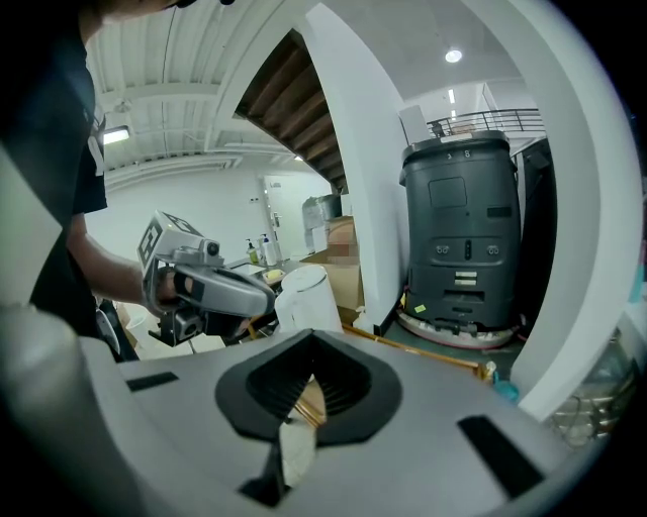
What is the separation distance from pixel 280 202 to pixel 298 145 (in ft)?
5.107

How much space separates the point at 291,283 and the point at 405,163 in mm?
753

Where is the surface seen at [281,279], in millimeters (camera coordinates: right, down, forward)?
(-148, 90, 634)

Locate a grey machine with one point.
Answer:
(468,237)

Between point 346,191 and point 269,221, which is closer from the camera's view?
point 346,191

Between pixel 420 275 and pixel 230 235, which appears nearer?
pixel 420 275

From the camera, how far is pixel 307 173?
380.7 centimetres

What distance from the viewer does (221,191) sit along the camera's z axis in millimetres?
2559

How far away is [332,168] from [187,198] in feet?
8.655

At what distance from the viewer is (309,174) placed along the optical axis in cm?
384.8

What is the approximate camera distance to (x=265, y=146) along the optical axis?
2.391 m

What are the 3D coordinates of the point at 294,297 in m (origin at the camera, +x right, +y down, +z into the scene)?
(-0.054, 0.097, 0.368)

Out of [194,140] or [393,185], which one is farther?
[194,140]

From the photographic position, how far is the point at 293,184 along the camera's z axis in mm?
3553

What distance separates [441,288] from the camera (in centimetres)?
62.0

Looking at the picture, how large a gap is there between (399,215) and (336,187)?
2.145 m

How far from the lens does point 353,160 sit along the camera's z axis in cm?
63.5

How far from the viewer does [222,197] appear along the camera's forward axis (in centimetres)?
258.4
